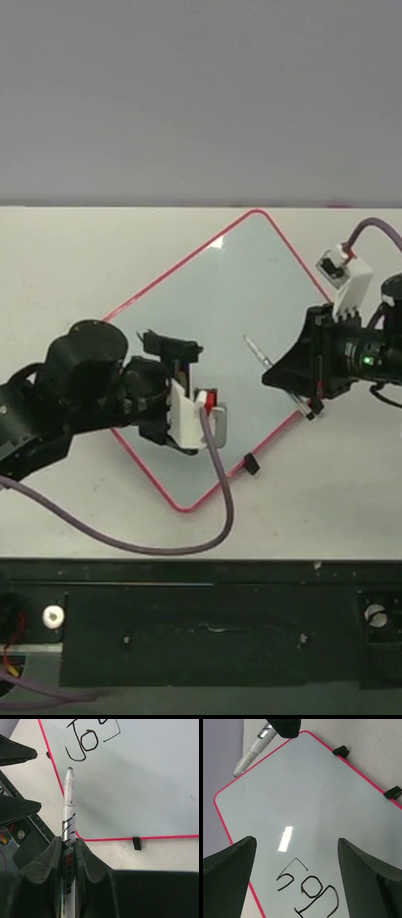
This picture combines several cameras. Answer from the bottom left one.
What's the 3D distance the marker at [69, 801] to the surface at [154, 821]? Answer: 24.4 centimeters
Compare the depth of the surface at [151, 876] and the marker at [69, 801]; which is closer to the camera? Answer: the surface at [151, 876]
Depth-wise, the surface at [20, 839] or the surface at [197, 845]: which comes first? Answer: the surface at [197, 845]
Give the range difference of the surface at [26, 819] relative to the surface at [100, 830]. Answer: 14.8 centimeters
Find the distance between the surface at [154, 821] and the camera. Answer: 34.6 centimeters
Q: distance between the surface at [26, 819] and the surface at [20, 839]? Answer: 6.9 centimeters
